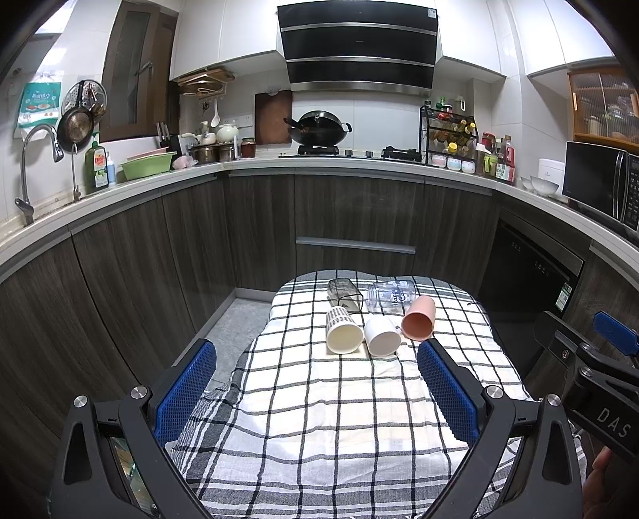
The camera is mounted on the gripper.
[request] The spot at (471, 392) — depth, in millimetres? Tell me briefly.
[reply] It's roughly 66 millimeters from the lens.
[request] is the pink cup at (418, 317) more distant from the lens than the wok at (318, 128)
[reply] No.
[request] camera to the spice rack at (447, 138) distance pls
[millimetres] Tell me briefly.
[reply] Around 1175 millimeters.
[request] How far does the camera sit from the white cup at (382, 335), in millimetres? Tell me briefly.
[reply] It's 447 millimeters away.
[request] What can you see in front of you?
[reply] Your gripper's two blue-padded jaws are open over a table with a black-and-white checked cloth holding several cups and clear glasses, with a curved kitchen counter, a stove and dark wood-grain cabinets behind it.
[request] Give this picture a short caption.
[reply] Cups on a checked tablecloth in a kitchen
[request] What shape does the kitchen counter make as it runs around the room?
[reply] A curved U shape
